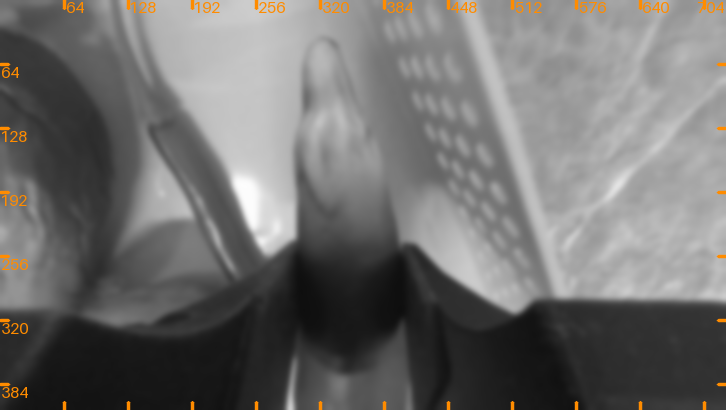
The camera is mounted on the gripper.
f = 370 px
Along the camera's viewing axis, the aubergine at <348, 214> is 12 centimeters out.
